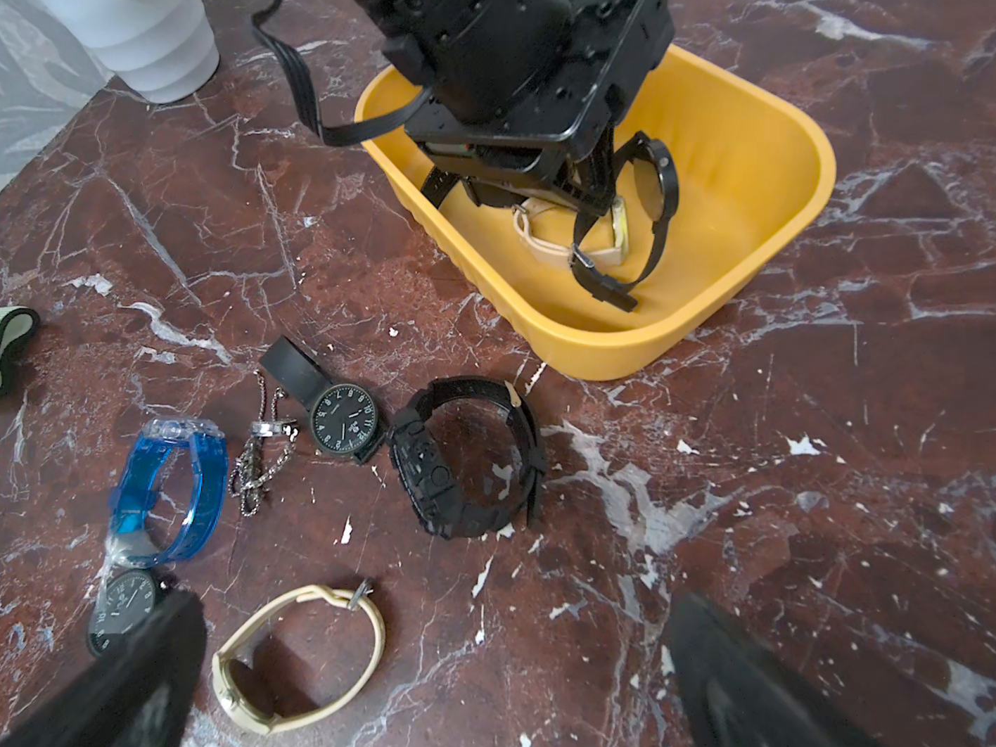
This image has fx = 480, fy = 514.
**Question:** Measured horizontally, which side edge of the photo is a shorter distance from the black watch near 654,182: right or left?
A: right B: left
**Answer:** A

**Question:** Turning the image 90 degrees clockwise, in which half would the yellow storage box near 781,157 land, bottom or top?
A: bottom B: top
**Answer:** A

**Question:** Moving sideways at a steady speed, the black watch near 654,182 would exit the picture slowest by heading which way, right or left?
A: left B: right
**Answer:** A

